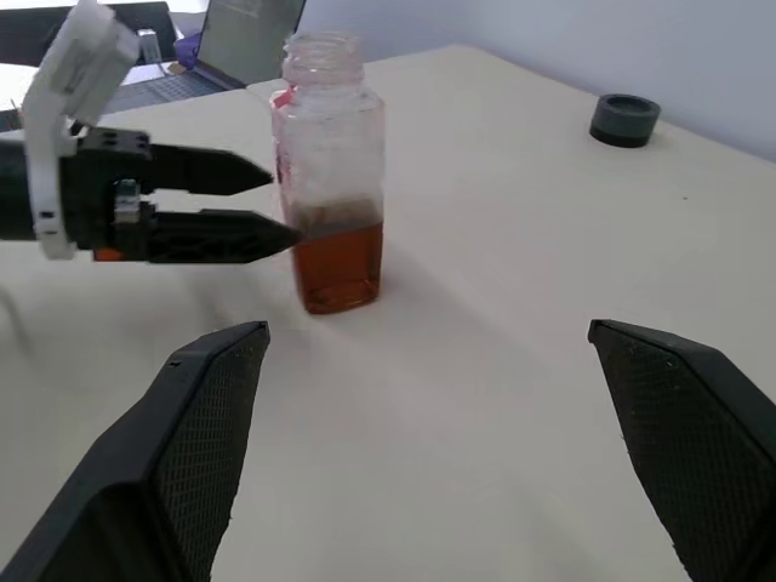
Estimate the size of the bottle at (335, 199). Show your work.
True span: about 15.7 cm
Endpoints: (320, 33), (345, 307)
Apparent span = sqrt((345 - 320)^2 + (307 - 33)^2) = 275 px
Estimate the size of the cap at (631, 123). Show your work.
True span: about 6.2 cm
Endpoints: (595, 111), (652, 130)
Apparent span = sqrt((652 - 595)^2 + (130 - 111)^2) = 60 px
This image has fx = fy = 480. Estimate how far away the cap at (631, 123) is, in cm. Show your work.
Distance from the camera = focal length * true span / apparent span = 480 * 6.2 / 60 = 49.6 cm
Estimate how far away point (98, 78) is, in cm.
20.2
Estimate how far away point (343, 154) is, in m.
0.248
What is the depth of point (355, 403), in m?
0.263
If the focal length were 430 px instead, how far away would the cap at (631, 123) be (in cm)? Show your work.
Distance from the camera = focal length * true span / apparent span = 430 * 6.2 / 60 = 44.4 cm
